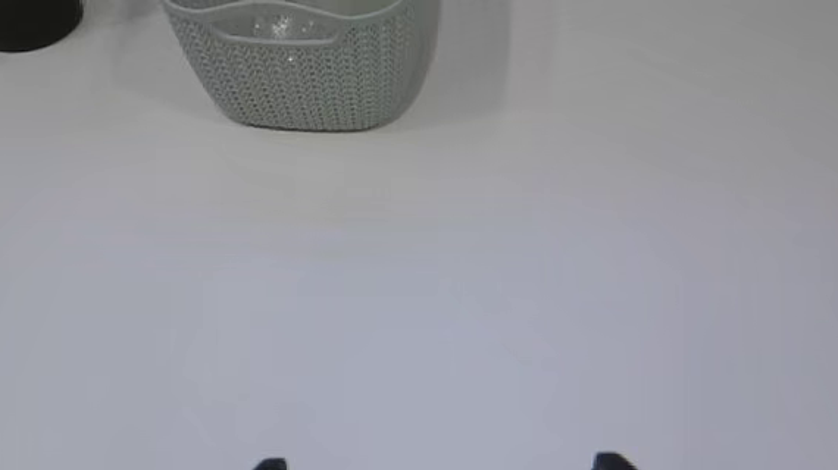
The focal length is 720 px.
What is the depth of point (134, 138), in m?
0.471
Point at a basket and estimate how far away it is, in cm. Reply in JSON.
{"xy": [303, 59], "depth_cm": 41.5}
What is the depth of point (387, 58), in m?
0.428
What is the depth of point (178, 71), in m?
0.510
